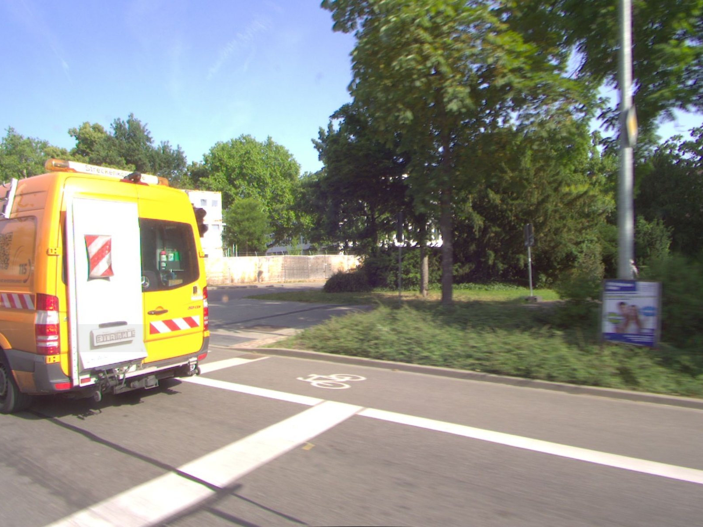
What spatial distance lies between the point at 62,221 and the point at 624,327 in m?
6.99

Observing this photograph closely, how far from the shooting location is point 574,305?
8.40 meters

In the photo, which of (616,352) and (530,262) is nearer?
(616,352)

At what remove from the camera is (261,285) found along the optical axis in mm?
34432

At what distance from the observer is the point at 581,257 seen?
2173 cm

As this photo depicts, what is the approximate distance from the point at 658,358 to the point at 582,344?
1158 millimetres

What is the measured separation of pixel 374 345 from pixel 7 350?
16.1 ft

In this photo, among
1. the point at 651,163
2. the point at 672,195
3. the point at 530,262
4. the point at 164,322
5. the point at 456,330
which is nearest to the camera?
the point at 164,322

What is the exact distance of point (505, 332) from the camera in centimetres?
694

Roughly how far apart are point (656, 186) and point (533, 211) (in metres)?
19.7

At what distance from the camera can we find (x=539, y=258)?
23.1 meters

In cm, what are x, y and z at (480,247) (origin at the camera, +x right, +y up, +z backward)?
(783, 95, -2616)

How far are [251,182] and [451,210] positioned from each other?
175 ft

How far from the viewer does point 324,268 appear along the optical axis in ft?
132

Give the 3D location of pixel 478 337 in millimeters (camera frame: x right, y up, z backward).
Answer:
(2043, -1146, -6864)

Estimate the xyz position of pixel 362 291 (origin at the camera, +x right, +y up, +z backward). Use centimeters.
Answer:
(57, -141, -2262)

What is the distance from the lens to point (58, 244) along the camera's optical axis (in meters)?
4.20

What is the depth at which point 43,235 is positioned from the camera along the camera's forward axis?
4.30m

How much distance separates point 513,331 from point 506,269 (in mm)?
17460

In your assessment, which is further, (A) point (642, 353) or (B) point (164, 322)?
(A) point (642, 353)

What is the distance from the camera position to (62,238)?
13.9 feet

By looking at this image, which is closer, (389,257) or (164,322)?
(164,322)

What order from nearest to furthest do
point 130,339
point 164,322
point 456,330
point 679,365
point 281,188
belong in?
1. point 130,339
2. point 164,322
3. point 679,365
4. point 456,330
5. point 281,188
